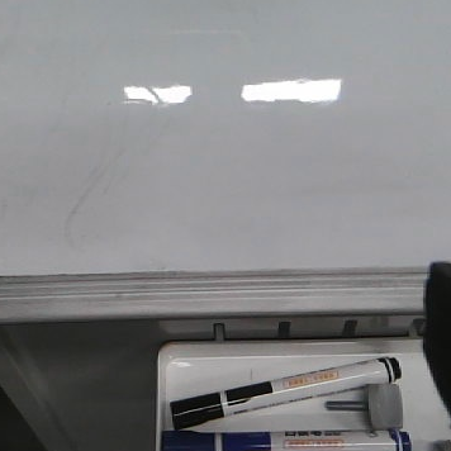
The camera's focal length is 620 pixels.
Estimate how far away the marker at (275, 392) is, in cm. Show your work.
Real size ≈ 14.2 cm
Opposite edges: (173, 416), (399, 365)
Apparent size = √((399 − 173)² + (416 − 365)²) = 232 px
Distance from the camera = focal length × real size / apparent size = 620 × 14.2 / 232 = 37.9 cm
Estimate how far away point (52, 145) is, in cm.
25.6
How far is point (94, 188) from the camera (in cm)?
25.9
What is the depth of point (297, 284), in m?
0.262
